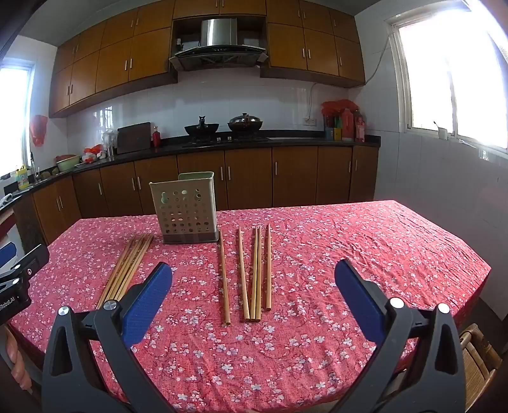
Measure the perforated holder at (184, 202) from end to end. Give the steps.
True size ≈ 15.6 cm
Opposite edges: (181, 173), (186, 243)
Size in the image = √((186 − 181)² + (243 − 173)²) = 70 px
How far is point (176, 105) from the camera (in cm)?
176.3
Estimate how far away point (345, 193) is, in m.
1.80
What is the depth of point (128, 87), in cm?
141.1
